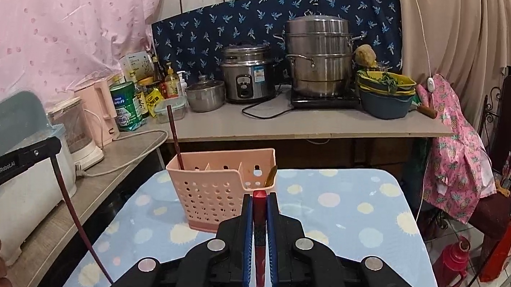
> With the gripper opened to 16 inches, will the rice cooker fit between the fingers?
yes
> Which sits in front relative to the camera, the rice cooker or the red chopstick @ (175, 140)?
the red chopstick
